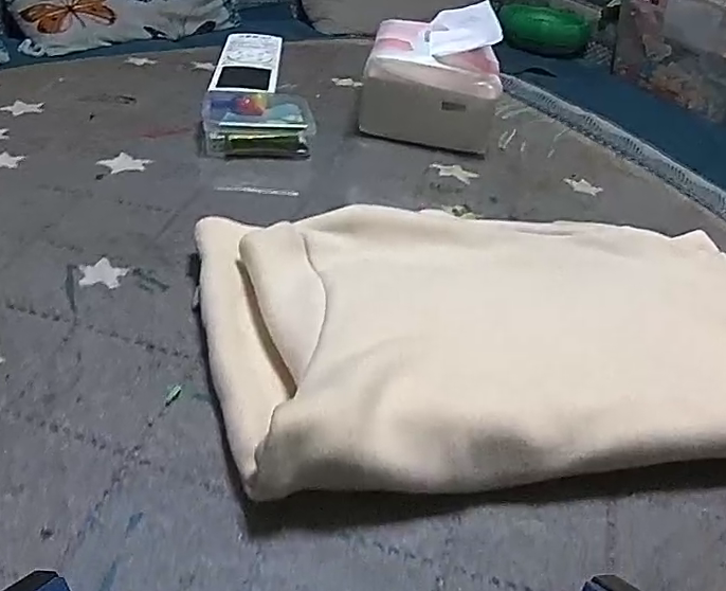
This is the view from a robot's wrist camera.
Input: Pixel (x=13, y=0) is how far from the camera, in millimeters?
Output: 1721 millimeters
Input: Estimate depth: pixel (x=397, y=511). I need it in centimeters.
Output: 24.1 centimeters
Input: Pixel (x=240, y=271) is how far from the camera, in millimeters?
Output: 323 millimeters
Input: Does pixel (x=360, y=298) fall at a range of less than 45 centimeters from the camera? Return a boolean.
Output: true
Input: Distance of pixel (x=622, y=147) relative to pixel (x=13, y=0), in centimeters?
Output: 147.5 centimeters
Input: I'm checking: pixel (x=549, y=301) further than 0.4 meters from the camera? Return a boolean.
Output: false
